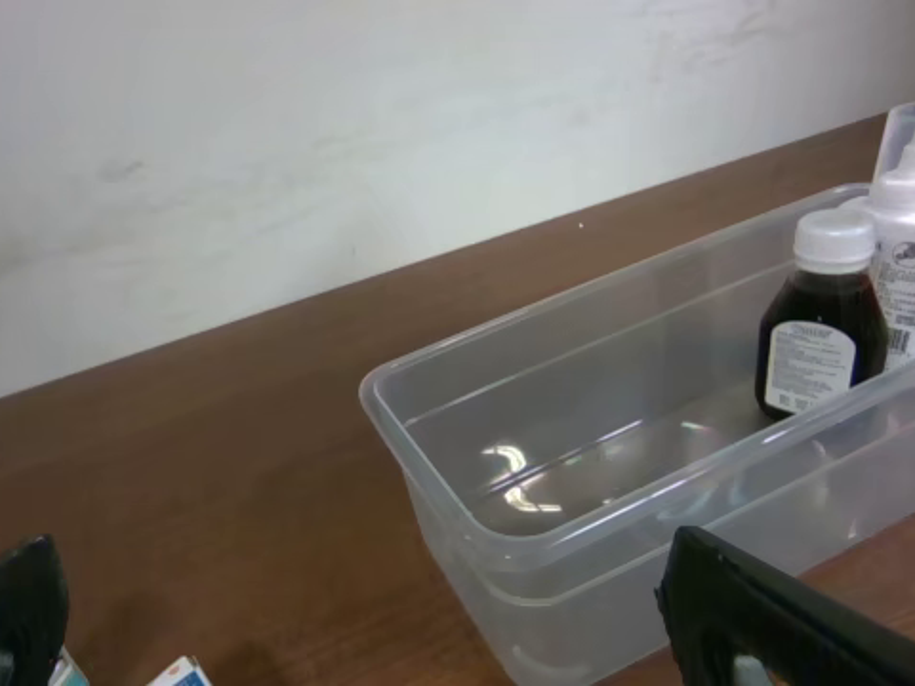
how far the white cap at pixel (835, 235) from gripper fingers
29.1 centimetres.

